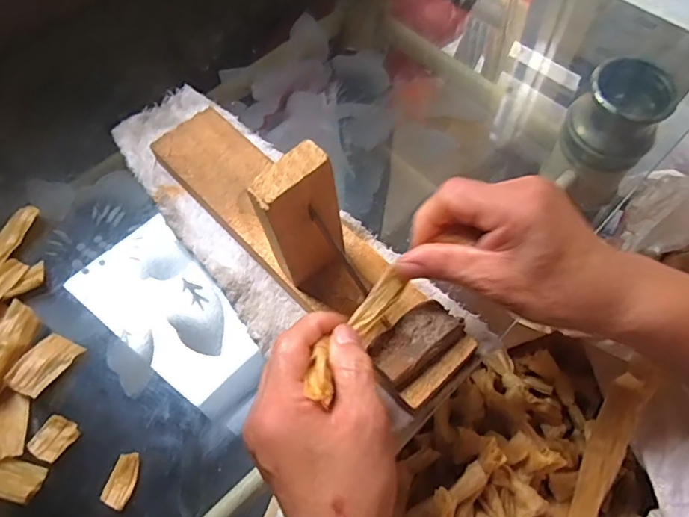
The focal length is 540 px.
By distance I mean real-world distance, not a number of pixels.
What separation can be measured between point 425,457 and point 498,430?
65mm

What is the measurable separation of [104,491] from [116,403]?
0.05 m

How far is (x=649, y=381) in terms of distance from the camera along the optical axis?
34.3 centimetres

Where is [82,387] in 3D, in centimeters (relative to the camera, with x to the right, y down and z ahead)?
(-16.9, 8.3, 34.7)

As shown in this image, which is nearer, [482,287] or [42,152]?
[482,287]

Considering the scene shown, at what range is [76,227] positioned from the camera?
0.41m

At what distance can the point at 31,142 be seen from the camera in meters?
0.45

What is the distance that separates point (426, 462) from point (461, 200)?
21.1 cm

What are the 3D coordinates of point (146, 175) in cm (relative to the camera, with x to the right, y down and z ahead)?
(-15.5, -6.5, 41.9)

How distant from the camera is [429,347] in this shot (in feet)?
1.04

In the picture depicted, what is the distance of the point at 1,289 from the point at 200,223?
0.14 metres

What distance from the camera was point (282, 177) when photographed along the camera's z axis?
27.0 cm

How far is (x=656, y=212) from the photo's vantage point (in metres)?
0.57

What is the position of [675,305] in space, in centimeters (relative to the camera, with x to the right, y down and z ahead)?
(17.1, 2.4, 27.8)

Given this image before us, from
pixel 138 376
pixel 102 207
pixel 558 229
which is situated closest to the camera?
pixel 558 229

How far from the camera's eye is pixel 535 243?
27.0 centimetres

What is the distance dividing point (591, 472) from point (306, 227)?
275mm

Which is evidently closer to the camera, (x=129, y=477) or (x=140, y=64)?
(x=129, y=477)

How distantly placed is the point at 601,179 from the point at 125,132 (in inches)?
17.33

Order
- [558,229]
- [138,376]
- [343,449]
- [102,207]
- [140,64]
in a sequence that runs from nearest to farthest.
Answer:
[343,449]
[558,229]
[138,376]
[102,207]
[140,64]

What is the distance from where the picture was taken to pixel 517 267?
278mm

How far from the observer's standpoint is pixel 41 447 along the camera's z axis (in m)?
0.32

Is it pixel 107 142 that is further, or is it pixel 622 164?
pixel 622 164
